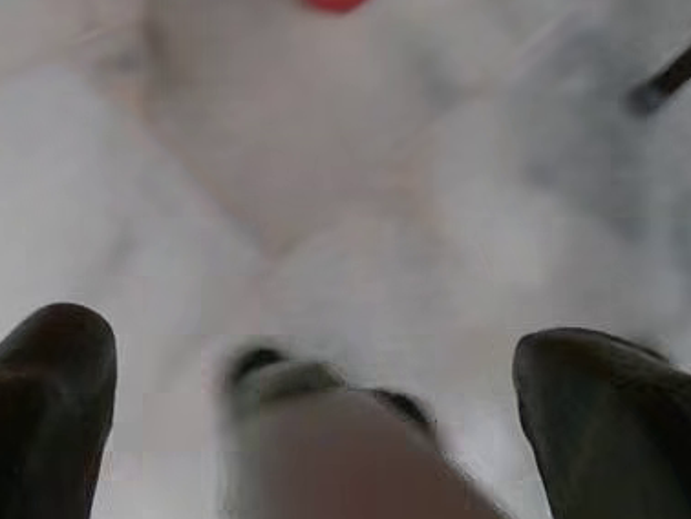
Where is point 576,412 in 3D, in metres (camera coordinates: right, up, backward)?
(0.027, -0.018, -0.089)

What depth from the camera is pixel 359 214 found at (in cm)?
62.7

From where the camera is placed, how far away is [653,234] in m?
0.652

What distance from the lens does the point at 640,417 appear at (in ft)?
0.250

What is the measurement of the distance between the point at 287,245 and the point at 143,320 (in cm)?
13.6

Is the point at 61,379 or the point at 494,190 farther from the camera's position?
the point at 494,190

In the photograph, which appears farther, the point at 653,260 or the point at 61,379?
the point at 653,260

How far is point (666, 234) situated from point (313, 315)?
30.2 centimetres

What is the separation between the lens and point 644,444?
0.244ft

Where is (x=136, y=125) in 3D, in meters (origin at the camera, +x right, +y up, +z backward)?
(-0.175, 0.112, -0.613)

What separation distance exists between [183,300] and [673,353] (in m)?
0.413

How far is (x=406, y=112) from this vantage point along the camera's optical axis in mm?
634

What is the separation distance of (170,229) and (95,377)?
538mm

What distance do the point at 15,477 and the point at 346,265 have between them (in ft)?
1.855

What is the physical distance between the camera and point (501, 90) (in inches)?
25.30

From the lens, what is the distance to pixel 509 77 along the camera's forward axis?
0.644 m

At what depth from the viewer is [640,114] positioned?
2.145 ft

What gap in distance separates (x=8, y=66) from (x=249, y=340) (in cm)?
30.6

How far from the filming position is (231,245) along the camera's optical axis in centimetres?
61.6

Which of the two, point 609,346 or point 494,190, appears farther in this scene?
point 494,190

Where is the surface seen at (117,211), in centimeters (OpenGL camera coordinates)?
(-19.1, 4.1, -60.9)
